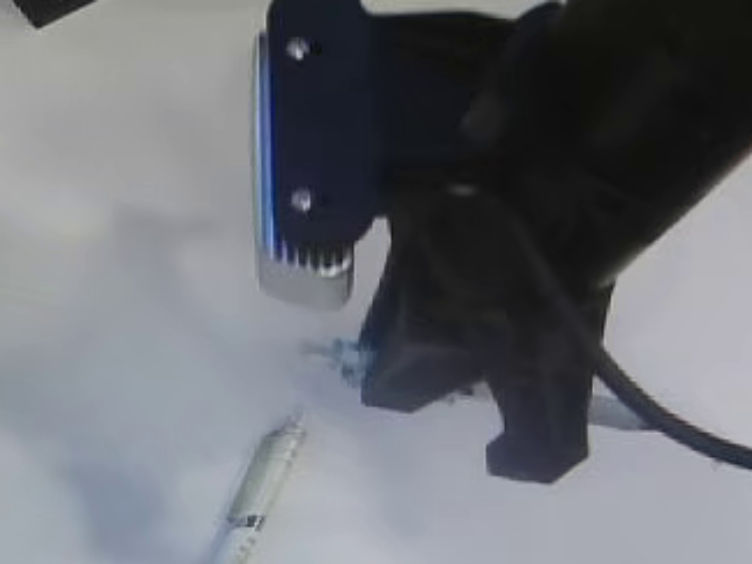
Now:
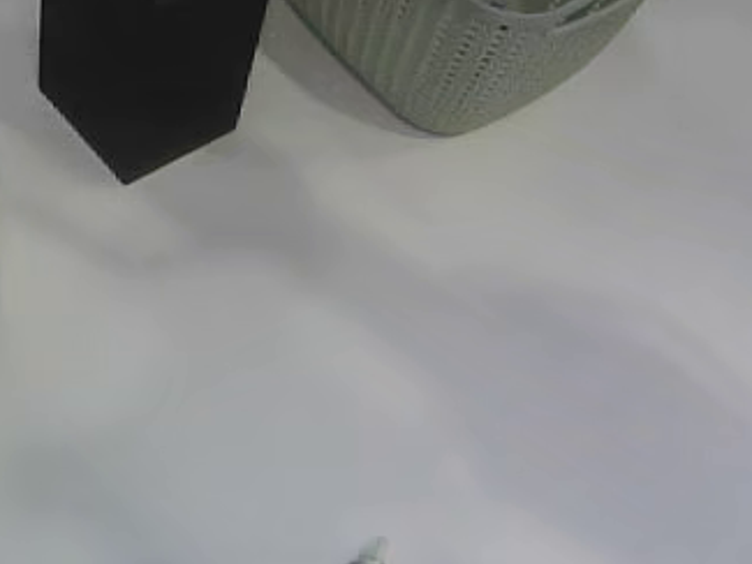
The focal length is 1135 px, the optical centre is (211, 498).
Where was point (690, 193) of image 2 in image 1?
hidden
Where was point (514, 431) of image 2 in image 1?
hidden
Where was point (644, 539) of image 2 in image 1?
hidden
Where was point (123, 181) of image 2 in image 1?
[35, 24]
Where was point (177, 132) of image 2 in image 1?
out of view
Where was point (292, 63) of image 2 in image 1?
out of view
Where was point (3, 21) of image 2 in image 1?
out of view
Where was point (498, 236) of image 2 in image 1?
hidden
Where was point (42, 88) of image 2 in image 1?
out of view
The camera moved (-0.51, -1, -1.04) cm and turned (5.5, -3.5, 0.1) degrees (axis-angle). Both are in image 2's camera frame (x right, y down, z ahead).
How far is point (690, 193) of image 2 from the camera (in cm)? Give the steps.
Match in image 1: hidden, so can't triangulate
Estimated depth ≈ 60.6 cm
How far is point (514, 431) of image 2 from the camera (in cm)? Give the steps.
Match in image 1: hidden, so can't triangulate
Estimated depth ≈ 52.2 cm
